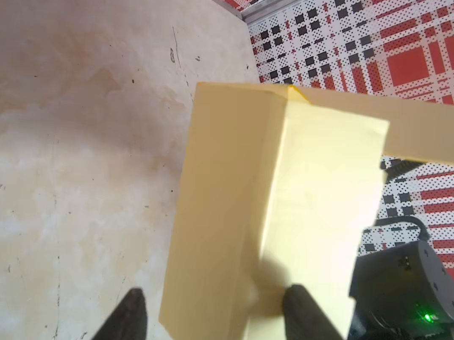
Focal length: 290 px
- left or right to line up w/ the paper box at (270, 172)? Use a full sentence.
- Aligning the TCP with the paper box requires a shift to the right.
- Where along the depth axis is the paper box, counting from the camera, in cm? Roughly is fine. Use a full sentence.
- Looking through the camera, the paper box is about 8 centimetres away.
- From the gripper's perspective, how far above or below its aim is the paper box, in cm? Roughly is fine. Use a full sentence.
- The TCP, moving up or down in the tool frame to center on the paper box, needs to go 4 centimetres up.
